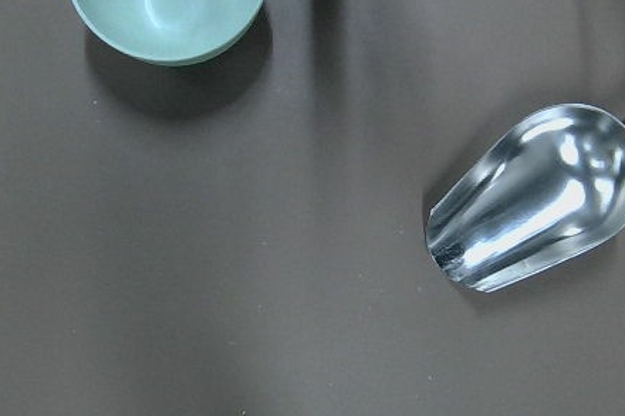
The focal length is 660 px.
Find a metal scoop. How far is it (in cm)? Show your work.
Pixel: (556, 188)
Edge pixels: (568, 103), (624, 226)
Apparent span = sqrt((624 - 568)**2 + (226 - 103)**2) = 135 px
True span ~ 9.0 cm
Depth = focal length * true span / apparent span = 660 * 9.0 / 135 = 44.0 cm
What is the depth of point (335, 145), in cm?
47.5
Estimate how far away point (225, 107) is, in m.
0.477
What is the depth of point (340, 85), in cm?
47.8
